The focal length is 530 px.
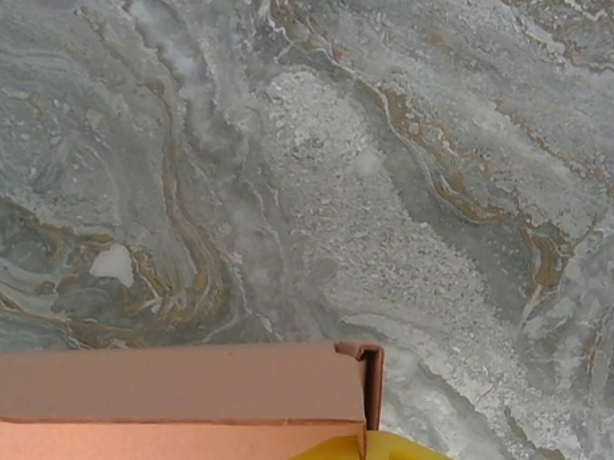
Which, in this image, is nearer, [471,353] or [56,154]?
[471,353]

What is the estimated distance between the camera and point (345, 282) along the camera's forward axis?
23.7cm

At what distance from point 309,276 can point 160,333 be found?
0.072m

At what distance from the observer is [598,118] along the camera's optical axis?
24.4 centimetres

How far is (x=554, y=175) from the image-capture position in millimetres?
239

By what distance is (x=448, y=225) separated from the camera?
0.238 m

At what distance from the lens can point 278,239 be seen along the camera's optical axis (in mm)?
246

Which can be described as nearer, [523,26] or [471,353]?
[471,353]

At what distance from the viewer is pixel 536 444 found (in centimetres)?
20.9

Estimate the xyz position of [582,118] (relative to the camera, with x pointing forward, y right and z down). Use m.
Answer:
(0.245, 0.133, -0.054)

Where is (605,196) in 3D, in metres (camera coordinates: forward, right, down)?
(0.233, 0.139, -0.016)

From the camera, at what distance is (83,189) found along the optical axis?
26.3 cm

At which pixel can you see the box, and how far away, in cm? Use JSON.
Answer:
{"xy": [128, 440], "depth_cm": 10.2}

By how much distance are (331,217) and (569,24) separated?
156 millimetres

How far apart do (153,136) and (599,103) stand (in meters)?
0.218

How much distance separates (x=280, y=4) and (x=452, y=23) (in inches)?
3.48

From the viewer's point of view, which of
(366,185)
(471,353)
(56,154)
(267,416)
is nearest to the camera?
(267,416)

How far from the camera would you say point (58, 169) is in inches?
10.53
